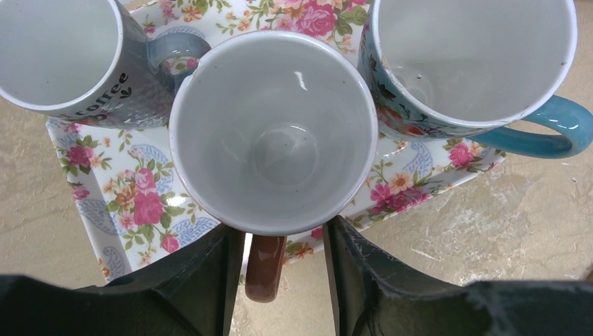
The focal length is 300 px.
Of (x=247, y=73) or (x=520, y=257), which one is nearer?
(x=247, y=73)

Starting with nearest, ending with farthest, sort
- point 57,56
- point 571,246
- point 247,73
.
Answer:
point 247,73
point 57,56
point 571,246

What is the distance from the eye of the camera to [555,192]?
217mm

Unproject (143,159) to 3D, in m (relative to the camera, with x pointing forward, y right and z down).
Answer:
(0.222, -0.118, -0.008)

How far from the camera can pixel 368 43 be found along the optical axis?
12.4 centimetres

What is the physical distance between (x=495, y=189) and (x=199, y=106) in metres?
0.21

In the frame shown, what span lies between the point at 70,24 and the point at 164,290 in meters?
0.17

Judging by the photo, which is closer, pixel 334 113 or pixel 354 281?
pixel 354 281

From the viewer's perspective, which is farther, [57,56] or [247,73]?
[57,56]

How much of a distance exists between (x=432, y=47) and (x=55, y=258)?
1.003ft

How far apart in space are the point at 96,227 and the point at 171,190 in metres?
0.06

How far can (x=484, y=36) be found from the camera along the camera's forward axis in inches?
6.11

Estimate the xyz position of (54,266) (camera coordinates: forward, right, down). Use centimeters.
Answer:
(22.2, -18.4, 7.1)

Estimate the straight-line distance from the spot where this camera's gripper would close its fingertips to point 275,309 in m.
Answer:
0.10

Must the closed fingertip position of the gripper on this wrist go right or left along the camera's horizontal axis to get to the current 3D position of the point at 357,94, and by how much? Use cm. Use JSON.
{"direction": "right", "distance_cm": 3.0}

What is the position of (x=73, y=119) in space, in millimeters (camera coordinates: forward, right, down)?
(149, -114, -26)

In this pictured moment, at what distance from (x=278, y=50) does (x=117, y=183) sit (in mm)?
172

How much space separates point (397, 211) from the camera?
0.661 ft

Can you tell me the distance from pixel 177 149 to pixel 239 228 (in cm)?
3.7

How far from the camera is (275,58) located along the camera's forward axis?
0.422ft

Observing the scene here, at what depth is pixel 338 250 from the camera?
0.359 ft

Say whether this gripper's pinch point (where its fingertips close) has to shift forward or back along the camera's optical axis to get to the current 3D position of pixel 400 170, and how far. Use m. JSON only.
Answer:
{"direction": "forward", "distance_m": 0.069}

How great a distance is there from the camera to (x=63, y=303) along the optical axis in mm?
41

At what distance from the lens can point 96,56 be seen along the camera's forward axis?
0.18 metres

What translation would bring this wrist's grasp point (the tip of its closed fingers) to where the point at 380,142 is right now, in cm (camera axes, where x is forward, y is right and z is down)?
(7.1, 6.5, -4.6)

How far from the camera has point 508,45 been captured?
0.468ft

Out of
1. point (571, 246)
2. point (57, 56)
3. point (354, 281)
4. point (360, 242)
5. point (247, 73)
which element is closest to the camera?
point (354, 281)
